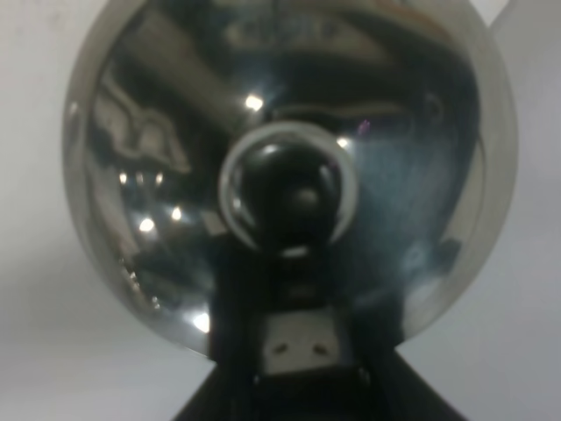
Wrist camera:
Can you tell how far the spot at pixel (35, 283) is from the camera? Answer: 22.7 cm
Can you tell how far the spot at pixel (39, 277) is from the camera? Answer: 22.5 cm
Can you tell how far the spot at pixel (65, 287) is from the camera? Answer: 23.6 cm
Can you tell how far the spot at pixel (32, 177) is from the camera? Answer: 19.4 cm
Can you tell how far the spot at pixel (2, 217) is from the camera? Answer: 19.9 cm
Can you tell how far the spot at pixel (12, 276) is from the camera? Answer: 21.8 cm
